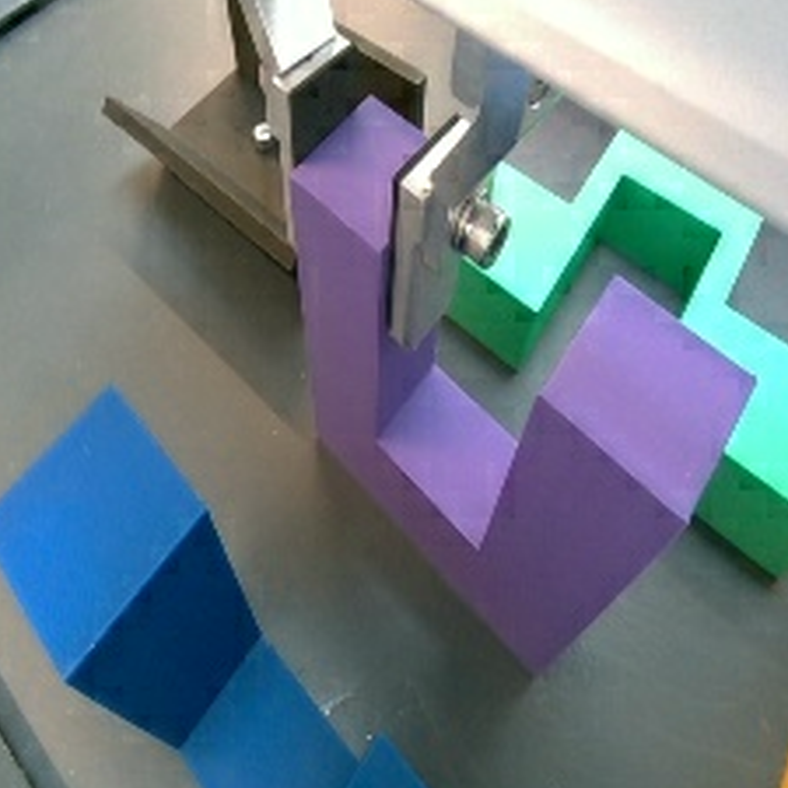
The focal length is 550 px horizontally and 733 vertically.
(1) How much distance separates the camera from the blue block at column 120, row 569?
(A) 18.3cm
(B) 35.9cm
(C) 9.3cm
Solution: (C)
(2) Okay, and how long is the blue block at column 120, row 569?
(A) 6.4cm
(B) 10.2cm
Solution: (A)
